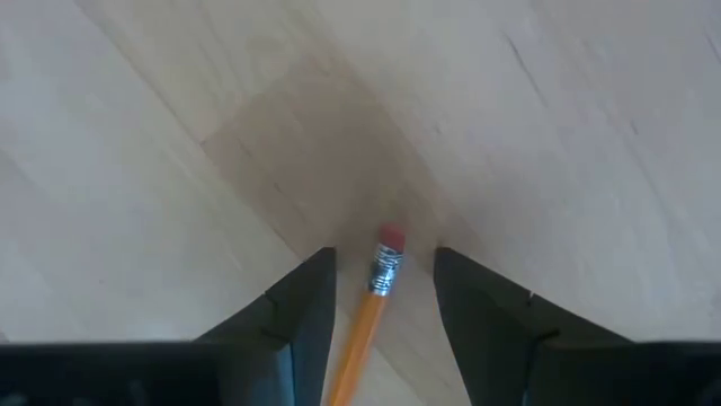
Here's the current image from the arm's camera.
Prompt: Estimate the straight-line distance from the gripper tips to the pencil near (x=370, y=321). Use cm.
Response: 2.1 centimetres

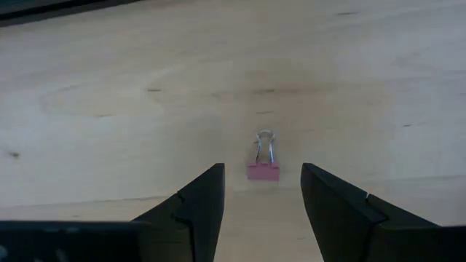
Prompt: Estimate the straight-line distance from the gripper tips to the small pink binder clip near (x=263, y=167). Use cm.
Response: 1.0 centimetres

